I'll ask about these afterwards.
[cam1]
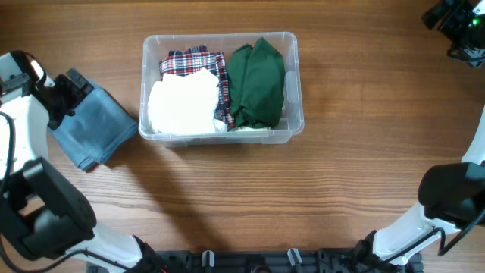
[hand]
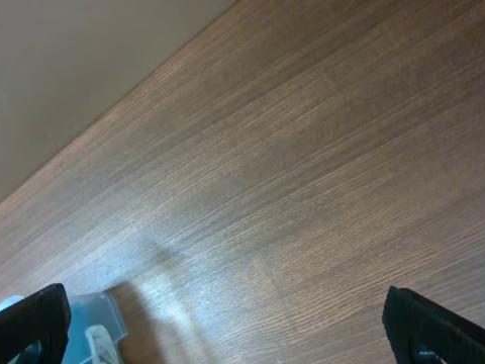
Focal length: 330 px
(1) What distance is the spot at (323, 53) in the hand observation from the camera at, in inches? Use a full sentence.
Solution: From the lens, the spot at (323, 53) in the hand observation is about 14.9 inches away.
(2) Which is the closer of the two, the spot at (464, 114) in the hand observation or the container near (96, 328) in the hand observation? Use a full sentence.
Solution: In the depth comparison of the spot at (464, 114) in the hand observation and the container near (96, 328) in the hand observation, the closer one is the spot at (464, 114) in the hand observation.
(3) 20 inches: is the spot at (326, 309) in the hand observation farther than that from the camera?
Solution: no
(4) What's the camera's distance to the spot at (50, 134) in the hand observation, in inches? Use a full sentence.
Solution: The scene depth at the spot at (50, 134) in the hand observation is 18.1 inches.
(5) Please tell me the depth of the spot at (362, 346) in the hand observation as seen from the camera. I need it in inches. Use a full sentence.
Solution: The camera is separated from the spot at (362, 346) in the hand observation by 13.3 inches.
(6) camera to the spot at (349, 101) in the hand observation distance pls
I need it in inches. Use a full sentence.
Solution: The spot at (349, 101) in the hand observation sits 14.3 inches from the camera.
